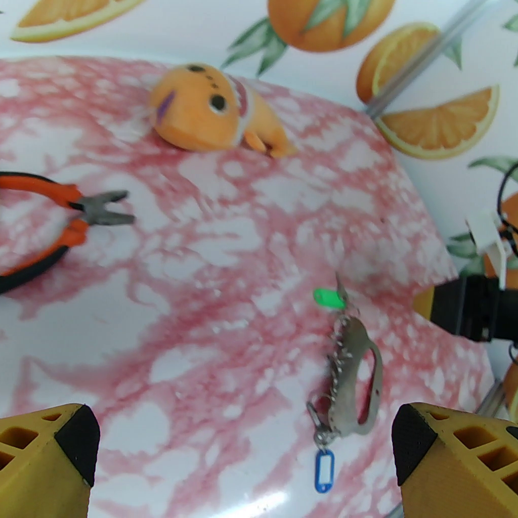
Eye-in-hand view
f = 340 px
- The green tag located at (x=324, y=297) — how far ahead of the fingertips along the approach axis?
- The green tag located at (x=324, y=297) lies ahead of the gripper tips, along the gripper axis, by 25.7 cm.
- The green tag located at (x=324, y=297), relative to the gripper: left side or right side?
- With respect to the fingers, the green tag located at (x=324, y=297) is located on the right.
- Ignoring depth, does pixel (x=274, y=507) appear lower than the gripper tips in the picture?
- Yes.
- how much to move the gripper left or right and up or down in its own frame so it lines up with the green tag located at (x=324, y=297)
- Aligning the claw with the green tag located at (x=324, y=297) in the gripper's own frame takes 10.8 cm right and 13.0 cm down.
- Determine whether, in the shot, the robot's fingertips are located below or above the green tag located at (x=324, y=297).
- In the shot, the robot's fingertips are below the green tag located at (x=324, y=297).
